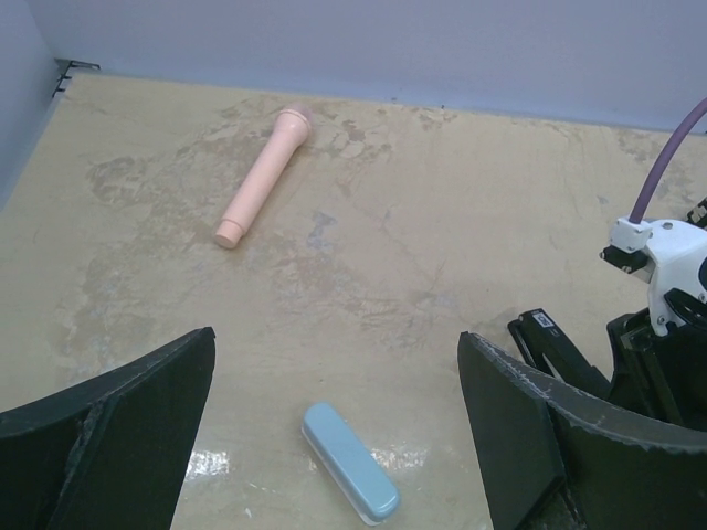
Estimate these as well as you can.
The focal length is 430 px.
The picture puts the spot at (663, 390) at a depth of 0.275 m.
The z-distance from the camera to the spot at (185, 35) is 0.606 m.
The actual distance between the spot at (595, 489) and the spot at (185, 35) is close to 0.712 m.
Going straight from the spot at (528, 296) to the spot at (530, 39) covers 0.399 m.
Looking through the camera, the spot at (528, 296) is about 0.510 m away.
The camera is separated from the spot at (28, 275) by 0.426 m.
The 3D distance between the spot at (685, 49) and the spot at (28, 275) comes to 0.937 m.
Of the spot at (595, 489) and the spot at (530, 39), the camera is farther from the spot at (530, 39).
